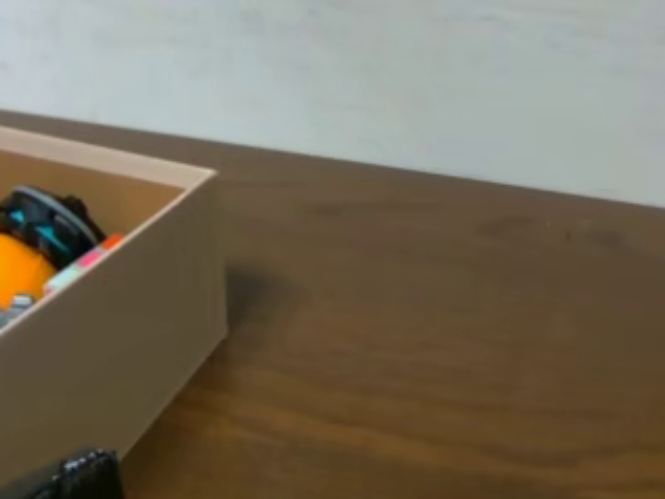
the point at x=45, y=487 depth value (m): 0.09
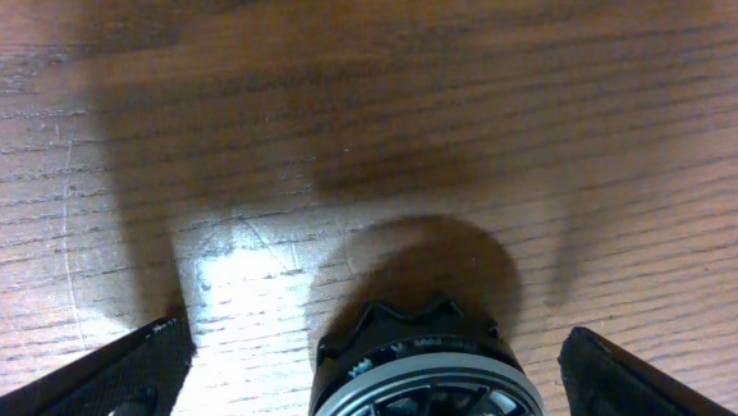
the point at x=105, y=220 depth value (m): 0.08
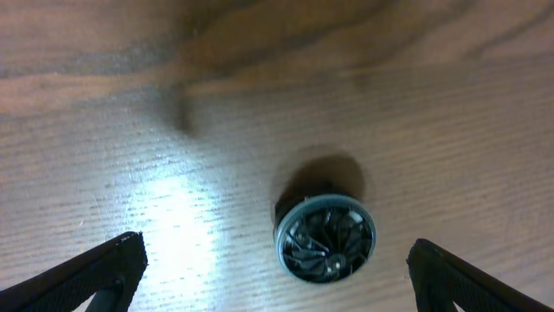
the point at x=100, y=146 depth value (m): 0.14
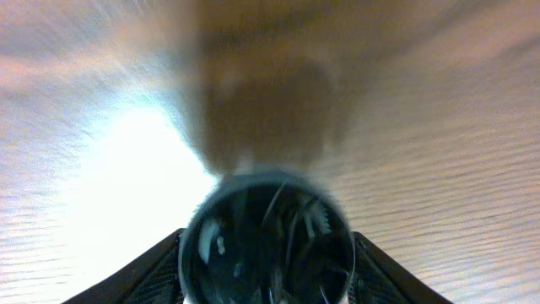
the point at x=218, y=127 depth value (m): 0.11
